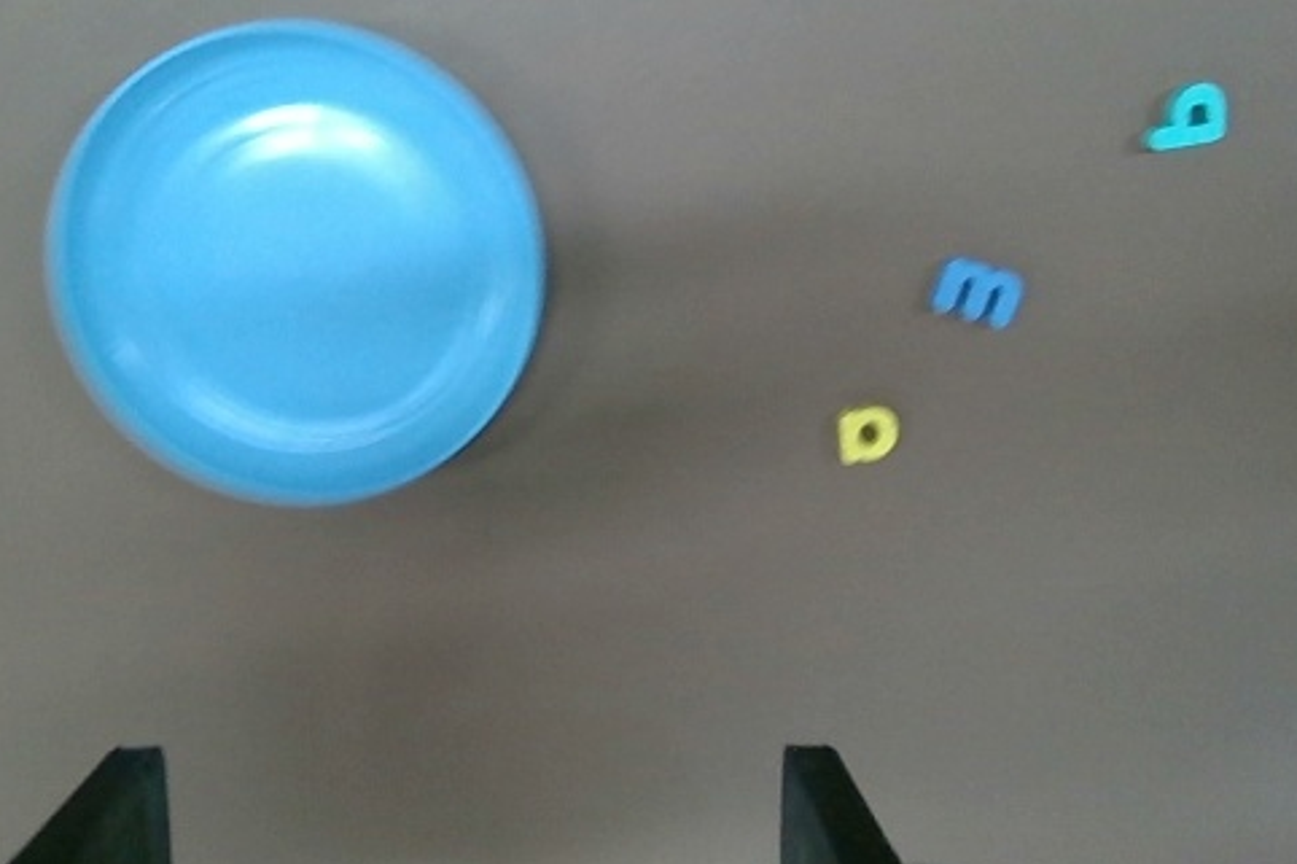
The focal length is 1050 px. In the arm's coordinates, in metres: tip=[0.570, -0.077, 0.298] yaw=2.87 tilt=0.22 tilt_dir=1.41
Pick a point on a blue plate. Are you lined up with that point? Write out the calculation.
Blue plate: pixel (294, 235)
Where the gripper would land: (501, 318)
Gap right in the picture ≈ -0.086 m
Gap up in the picture ≈ 0.035 m
Picture right, in the arm's axes = (cos(yaw), sin(yaw)) = (cos(2.87), sin(2.87)) = (-0.963, 0.268)
Picture up, in the arm's axes = (-sin(yaw), cos(yaw)) = (-0.268, -0.963)
Move = gap right × picture right + gap up × picture up = -0.086 × (-0.963, 0.268) + 0.035 × (-0.268, -0.963) = (0.073, -0.057) m
Goal = tip + move = (0.570, -0.077) + (0.073, -0.057) = (0.643, -0.134) m
Distance to move = √(0.073² + (-0.057)²) = 0.093 m
Lined up (within 0.02 m)? 0.093 ≥ 0.02, so no
